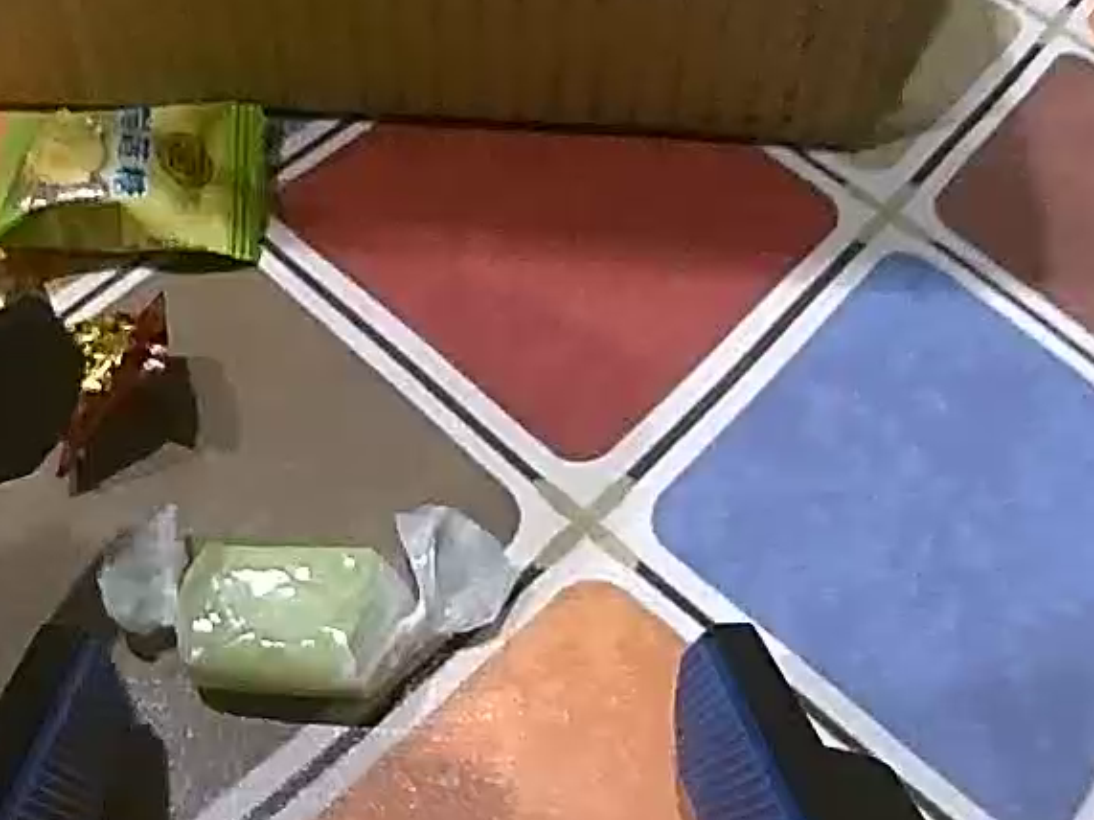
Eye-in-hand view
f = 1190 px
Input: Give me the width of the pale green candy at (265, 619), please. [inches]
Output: about 0.7 inches
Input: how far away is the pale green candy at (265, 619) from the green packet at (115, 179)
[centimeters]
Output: about 7.4 centimeters
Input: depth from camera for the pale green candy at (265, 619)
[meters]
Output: about 0.131 meters
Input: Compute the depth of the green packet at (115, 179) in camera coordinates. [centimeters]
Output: about 17.2 centimeters
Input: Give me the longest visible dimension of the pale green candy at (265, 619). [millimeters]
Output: about 25 millimeters
